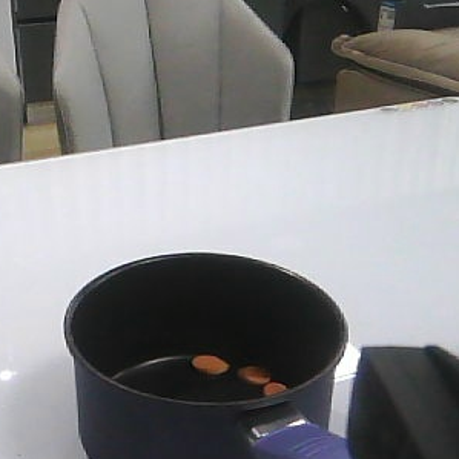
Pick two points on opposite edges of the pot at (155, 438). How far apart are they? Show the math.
Real size ~ 15.1 cm
Edge pixels: (82, 445), (331, 397)
Size in the image = sqrt((331 - 82)**2 + (445 - 397)**2) = 254 px
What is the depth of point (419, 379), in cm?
9.4
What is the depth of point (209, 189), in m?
0.86
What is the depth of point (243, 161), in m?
0.94
